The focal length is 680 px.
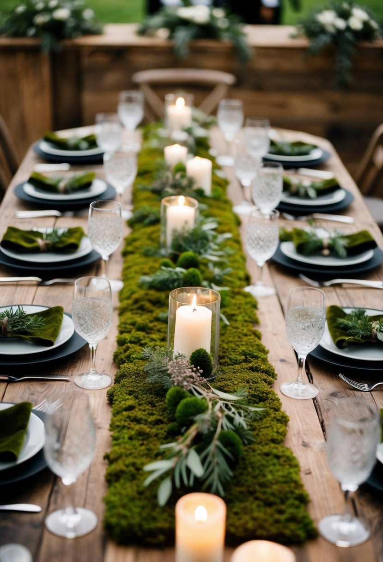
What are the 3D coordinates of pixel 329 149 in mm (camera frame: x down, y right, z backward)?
(-567, 596, -2951)

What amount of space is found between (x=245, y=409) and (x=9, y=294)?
74cm

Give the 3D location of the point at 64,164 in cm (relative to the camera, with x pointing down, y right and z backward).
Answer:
(-45, -49, -265)

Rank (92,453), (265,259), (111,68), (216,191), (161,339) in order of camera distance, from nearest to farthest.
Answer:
(92,453) < (161,339) < (265,259) < (216,191) < (111,68)

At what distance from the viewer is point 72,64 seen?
440cm

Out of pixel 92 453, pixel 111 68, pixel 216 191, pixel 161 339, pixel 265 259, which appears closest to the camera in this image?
pixel 92 453

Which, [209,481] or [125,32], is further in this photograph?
[125,32]

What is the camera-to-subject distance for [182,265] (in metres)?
1.65

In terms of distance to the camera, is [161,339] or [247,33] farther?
[247,33]

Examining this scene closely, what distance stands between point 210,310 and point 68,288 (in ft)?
1.86

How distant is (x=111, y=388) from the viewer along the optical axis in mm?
1235

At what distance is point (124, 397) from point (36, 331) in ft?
0.97

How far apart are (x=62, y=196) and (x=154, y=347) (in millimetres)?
1005

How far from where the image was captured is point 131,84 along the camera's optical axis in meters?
4.46

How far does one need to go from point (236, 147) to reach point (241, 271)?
0.60 meters

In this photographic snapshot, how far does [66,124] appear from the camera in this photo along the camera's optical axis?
15.1ft

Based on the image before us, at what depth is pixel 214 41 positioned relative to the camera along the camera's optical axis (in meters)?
4.44

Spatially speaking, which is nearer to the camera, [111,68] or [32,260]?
[32,260]

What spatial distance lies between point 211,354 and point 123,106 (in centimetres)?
184

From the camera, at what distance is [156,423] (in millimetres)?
1134

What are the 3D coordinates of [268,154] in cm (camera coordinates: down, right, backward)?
(-50, 30, -272)

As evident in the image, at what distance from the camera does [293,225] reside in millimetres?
2162

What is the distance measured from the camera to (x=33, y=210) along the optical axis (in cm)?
218
